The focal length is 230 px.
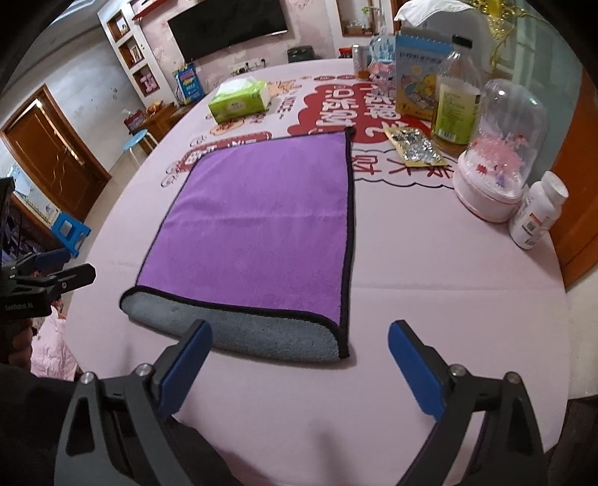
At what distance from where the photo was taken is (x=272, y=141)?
0.37 metres

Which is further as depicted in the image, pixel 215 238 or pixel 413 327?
pixel 215 238

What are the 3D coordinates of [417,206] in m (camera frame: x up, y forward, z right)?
(0.062, 0.253, 0.145)

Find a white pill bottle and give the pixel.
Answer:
(538, 209)

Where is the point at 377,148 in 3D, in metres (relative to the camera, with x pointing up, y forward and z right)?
(0.172, 0.319, 0.122)

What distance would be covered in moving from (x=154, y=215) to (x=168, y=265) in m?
0.14

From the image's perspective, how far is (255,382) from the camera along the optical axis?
0.19 m

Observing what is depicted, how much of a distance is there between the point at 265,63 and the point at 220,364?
2.42 meters

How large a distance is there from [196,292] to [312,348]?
152 millimetres

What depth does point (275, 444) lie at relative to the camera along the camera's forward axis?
15.8 centimetres

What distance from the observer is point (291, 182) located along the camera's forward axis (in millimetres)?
305

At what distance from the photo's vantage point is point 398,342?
0.313 feet

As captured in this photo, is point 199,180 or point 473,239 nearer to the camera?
point 473,239

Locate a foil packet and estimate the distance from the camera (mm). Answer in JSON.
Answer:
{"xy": [415, 148], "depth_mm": 295}

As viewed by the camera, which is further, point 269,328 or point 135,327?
point 135,327

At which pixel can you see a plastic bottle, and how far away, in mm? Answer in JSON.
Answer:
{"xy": [453, 97], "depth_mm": 206}

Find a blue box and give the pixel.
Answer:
(418,75)

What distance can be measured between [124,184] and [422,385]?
315.0 cm

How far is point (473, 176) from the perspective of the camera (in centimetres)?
20.6

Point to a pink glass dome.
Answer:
[497,160]

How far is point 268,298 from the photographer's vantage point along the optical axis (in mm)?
230

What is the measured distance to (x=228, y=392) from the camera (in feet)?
0.63
